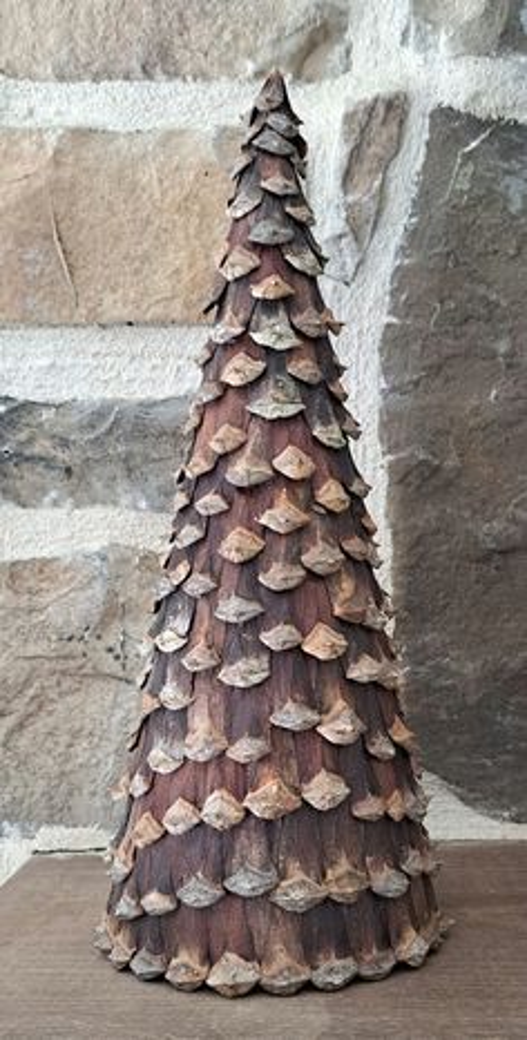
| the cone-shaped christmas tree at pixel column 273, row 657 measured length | 35.0 cm |
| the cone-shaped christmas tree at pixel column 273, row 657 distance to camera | 76.9 cm |
